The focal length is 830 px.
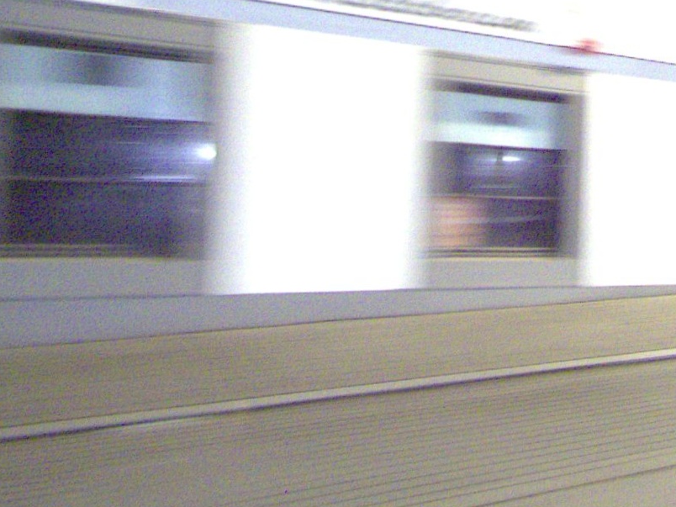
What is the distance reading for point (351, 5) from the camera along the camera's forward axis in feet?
25.8

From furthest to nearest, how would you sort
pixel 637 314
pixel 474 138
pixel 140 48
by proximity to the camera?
pixel 474 138 → pixel 637 314 → pixel 140 48

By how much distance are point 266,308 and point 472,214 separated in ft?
8.08

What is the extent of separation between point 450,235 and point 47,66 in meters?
4.09

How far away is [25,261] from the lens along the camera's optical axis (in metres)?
7.32

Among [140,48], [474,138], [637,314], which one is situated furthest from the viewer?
[474,138]

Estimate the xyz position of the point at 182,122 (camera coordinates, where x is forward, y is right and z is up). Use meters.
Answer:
(7.81, -1.36, 1.15)

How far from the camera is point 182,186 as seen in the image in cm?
785

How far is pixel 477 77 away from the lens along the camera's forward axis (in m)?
8.52

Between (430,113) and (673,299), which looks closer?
(430,113)

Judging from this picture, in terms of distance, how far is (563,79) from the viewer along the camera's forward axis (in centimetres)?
883

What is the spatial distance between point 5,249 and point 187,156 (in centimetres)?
159

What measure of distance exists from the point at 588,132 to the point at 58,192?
17.7ft

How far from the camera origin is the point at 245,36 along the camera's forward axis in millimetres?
7706

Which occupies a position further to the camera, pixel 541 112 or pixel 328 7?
pixel 541 112

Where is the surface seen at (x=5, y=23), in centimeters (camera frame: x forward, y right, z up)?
(722, -265, 181)

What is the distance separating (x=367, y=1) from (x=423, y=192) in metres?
1.90

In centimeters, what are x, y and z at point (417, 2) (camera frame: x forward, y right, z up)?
(802, 77, 238)

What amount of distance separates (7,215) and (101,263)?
0.82 meters

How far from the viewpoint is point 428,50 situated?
8.27 meters

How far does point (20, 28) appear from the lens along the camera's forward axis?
23.8 ft

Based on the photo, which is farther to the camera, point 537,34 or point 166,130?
point 537,34

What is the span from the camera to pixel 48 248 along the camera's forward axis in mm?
7501
